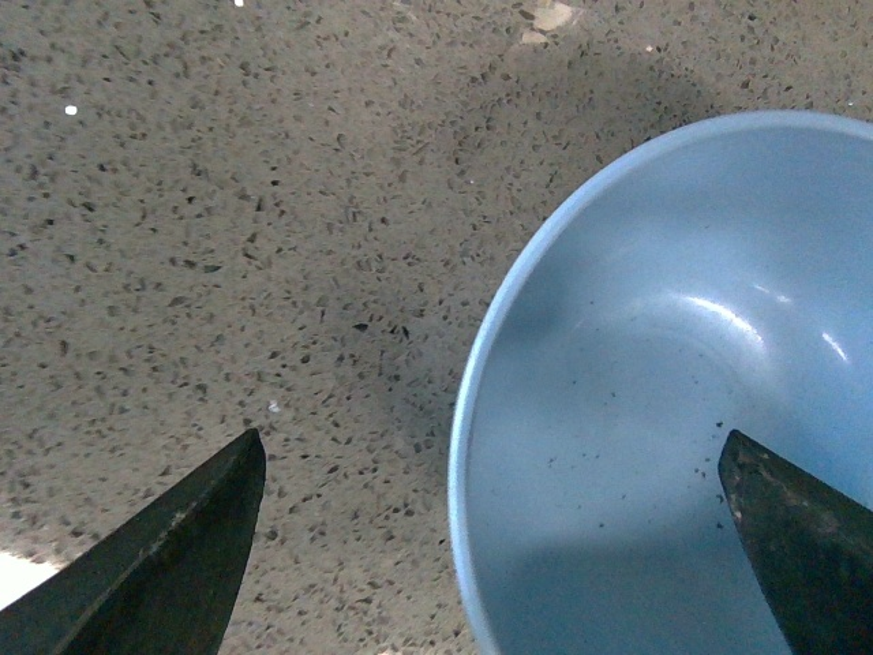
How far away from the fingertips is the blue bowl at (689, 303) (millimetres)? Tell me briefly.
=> Approximately 81 mm.
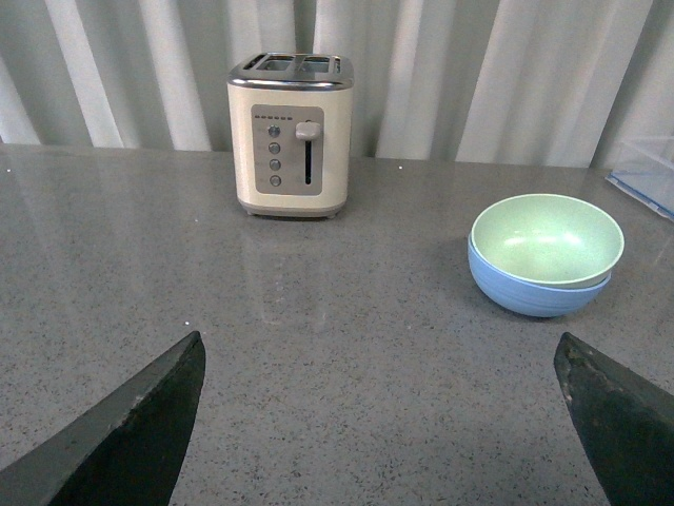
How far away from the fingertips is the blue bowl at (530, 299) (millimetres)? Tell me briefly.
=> Approximately 317 mm.
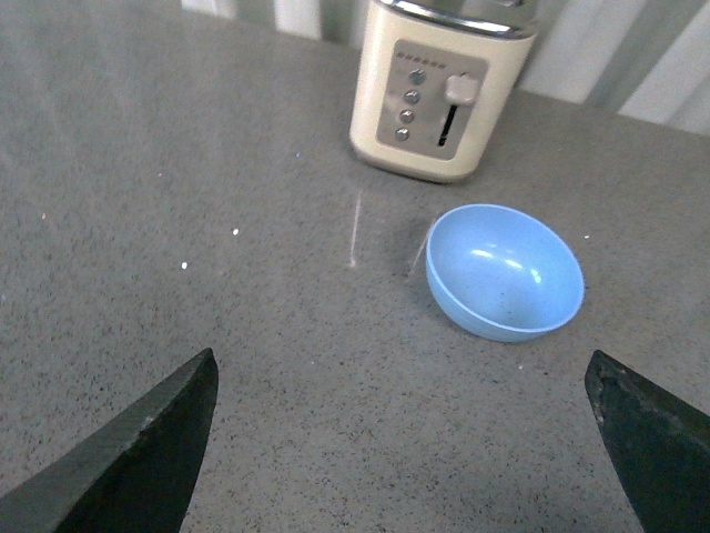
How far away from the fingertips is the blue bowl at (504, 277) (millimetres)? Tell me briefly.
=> Approximately 344 mm.
